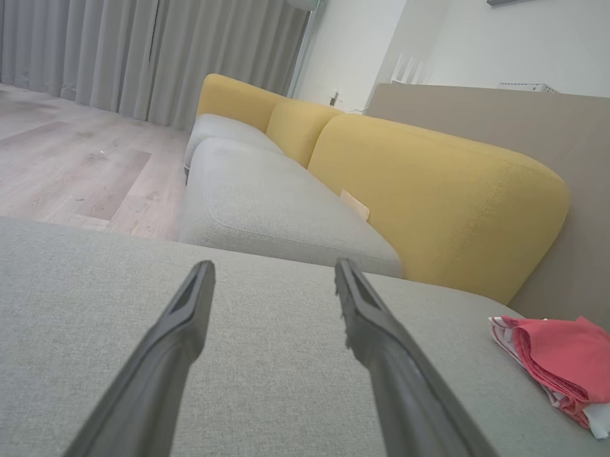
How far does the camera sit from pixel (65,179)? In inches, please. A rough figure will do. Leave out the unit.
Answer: 52
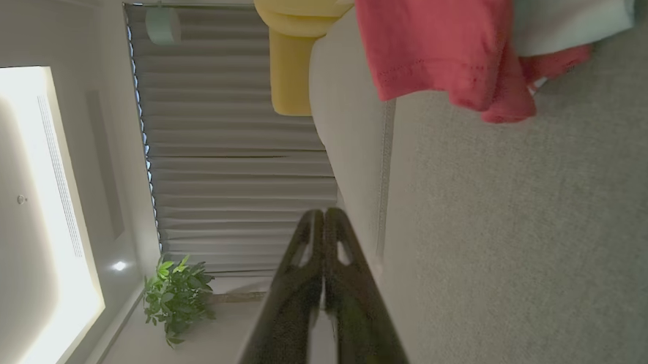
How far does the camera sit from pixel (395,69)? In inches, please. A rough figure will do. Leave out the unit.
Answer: 9
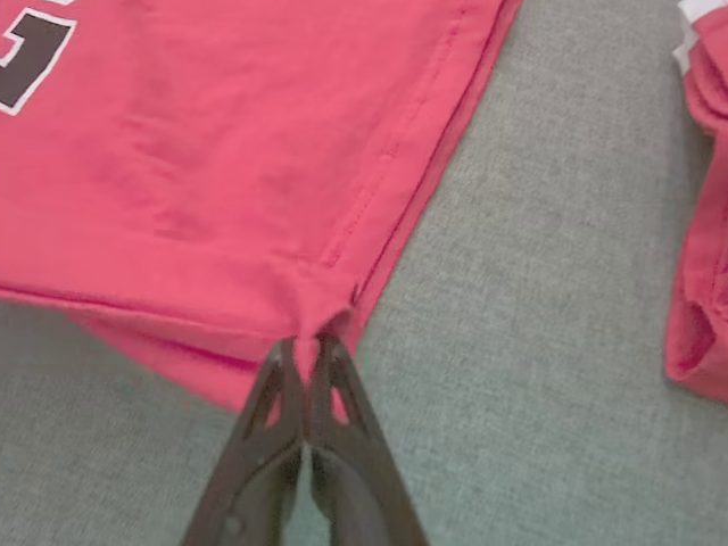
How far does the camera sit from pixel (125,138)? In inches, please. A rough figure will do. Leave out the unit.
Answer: 7
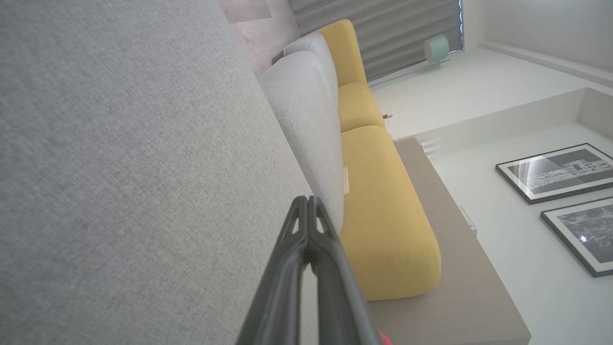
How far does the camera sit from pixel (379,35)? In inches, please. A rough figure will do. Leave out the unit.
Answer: 126
